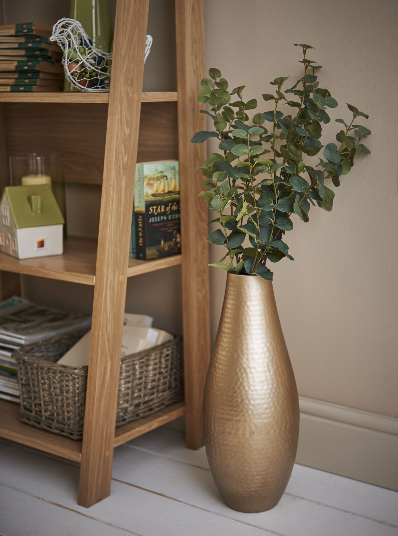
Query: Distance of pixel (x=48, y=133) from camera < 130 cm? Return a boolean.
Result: False
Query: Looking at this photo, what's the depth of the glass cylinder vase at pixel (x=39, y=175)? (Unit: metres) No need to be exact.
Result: 1.89
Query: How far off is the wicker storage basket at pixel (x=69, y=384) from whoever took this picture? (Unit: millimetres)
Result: 1693
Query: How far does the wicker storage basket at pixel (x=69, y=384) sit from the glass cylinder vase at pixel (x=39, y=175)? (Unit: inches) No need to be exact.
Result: 19
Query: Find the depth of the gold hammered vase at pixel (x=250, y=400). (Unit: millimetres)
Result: 1568
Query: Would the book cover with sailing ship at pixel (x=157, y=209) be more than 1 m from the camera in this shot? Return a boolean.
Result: True
